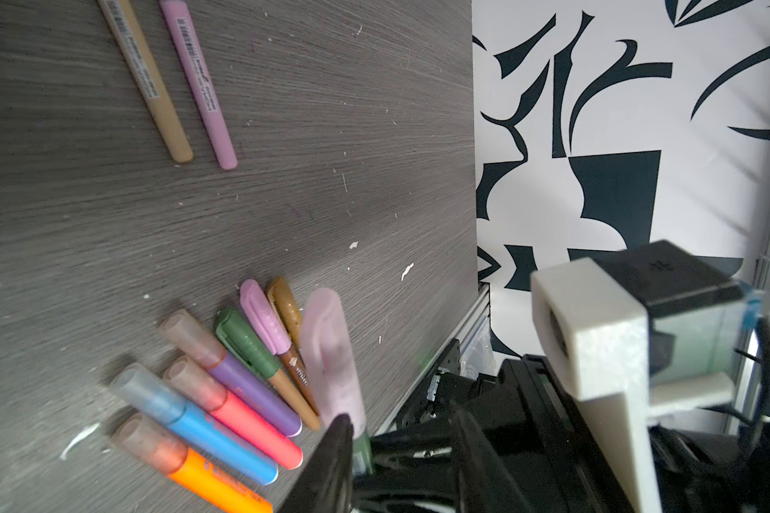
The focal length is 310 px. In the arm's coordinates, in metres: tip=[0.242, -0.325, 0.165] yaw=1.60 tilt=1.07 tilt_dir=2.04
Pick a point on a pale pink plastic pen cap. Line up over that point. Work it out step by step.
Pale pink plastic pen cap: at (182, 329)
Going straight down, the gripper lands at: (167, 344)
Gap right in the picture ≈ 0.004 m
Gap up in the picture ≈ 0.008 m
Picture right, in the arm's axes = (cos(yaw), sin(yaw)) = (cos(1.60), sin(1.60)) = (-0.029, 1.000)
Picture up, in the arm's axes = (-sin(yaw), cos(yaw)) = (-1.000, -0.029)
Move = gap right × picture right + gap up × picture up = 0.004 × (-0.029, 1.000) + 0.008 × (-1.000, -0.029) = (-0.008, 0.004) m
New position = tip + move = (0.242, -0.325) + (-0.008, 0.004) = (0.234, -0.321) m
Distance to move = √((-0.008)² + 0.004²) = 0.009 m
Lined up before the move (within 0.02 m)? 0.009 < 0.02, so yes
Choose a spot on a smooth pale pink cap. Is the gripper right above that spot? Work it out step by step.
Smooth pale pink cap: at (265, 321)
Going straight down, the gripper lands at: (167, 344)
Gap right in the picture ≈ 0.055 m
Gap up in the picture ≈ 0.000 m
Picture right, in the arm's axes = (cos(yaw), sin(yaw)) = (cos(1.60), sin(1.60)) = (-0.029, 1.000)
Picture up, in the arm's axes = (-sin(yaw), cos(yaw)) = (-1.000, -0.029)
Move = gap right × picture right + gap up × picture up = 0.055 × (-0.029, 1.000) + 0.000 × (-1.000, -0.029) = (-0.002, 0.055) m
New position = tip + move = (0.242, -0.325) + (-0.002, 0.055) = (0.240, -0.270) m
Distance to move = √((-0.002)² + 0.055²) = 0.055 m
Lined up (within 0.02 m)? 0.055 ≥ 0.02, so no
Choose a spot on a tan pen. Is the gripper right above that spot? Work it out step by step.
Tan pen: at (145, 61)
Going straight down, the gripper lands at: (167, 344)
Gap right in the picture ≈ -0.004 m
Gap up in the picture ≈ 0.136 m
Picture right, in the arm's axes = (cos(yaw), sin(yaw)) = (cos(1.60), sin(1.60)) = (-0.029, 1.000)
Picture up, in the arm's axes = (-sin(yaw), cos(yaw)) = (-1.000, -0.029)
Move = gap right × picture right + gap up × picture up = -0.004 × (-0.029, 1.000) + 0.136 × (-1.000, -0.029) = (-0.136, -0.008) m
New position = tip + move = (0.242, -0.325) + (-0.136, -0.008) = (0.106, -0.333) m
Distance to move = √((-0.136)² + (-0.008)²) = 0.136 m
Lined up (within 0.02 m)? 0.136 ≥ 0.02, so no
